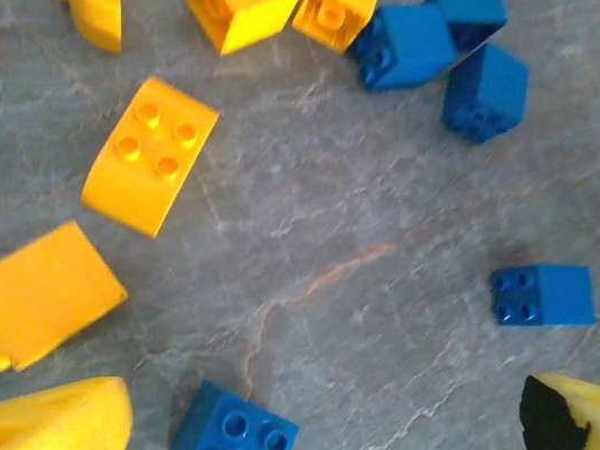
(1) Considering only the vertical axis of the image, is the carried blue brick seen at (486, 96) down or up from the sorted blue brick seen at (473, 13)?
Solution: down
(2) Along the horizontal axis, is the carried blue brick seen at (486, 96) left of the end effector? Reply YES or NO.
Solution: NO
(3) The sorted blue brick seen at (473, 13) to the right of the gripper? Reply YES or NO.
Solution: YES
